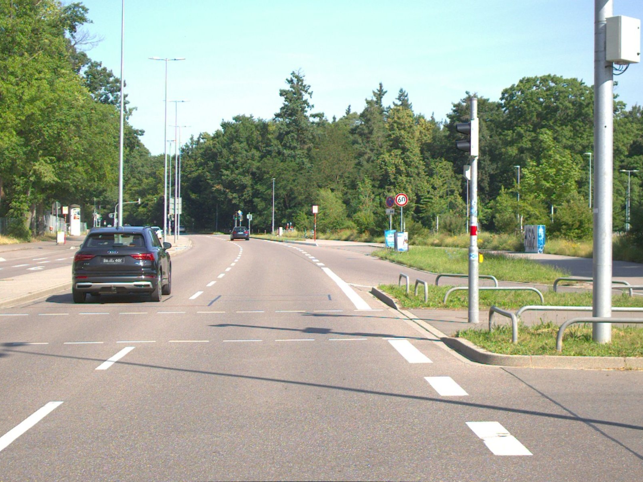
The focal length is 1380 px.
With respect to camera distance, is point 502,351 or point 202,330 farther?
point 202,330

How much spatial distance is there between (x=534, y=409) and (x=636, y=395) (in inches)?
61.5

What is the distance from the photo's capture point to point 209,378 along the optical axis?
13.5 m

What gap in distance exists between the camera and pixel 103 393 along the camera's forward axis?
12.4 metres

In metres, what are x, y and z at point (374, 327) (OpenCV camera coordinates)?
(0.80, 1.29, 20.59)

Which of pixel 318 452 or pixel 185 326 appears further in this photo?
pixel 185 326

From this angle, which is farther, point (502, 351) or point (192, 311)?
point (192, 311)

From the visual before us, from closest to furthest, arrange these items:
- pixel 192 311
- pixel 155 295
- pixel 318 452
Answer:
pixel 318 452 → pixel 192 311 → pixel 155 295

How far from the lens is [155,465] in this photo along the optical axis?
28.4ft

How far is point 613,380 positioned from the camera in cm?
1338

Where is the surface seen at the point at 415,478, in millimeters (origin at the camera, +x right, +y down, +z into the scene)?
(562, 1414, 8240)

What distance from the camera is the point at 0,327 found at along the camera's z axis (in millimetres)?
21473

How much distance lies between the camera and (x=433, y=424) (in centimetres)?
1032

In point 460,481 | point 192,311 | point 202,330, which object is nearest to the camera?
point 460,481

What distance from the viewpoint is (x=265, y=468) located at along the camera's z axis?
28.2 ft

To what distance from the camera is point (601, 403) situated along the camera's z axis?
11.6 metres

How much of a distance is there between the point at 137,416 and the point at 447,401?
2.65 meters

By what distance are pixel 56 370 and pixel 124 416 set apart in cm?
394

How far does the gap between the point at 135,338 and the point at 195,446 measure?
9600mm

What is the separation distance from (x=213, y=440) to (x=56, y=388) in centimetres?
358

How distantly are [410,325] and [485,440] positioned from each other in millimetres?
11421

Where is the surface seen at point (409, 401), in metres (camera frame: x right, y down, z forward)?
(0.75, 1.35, 11.69)

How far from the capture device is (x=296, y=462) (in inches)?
346
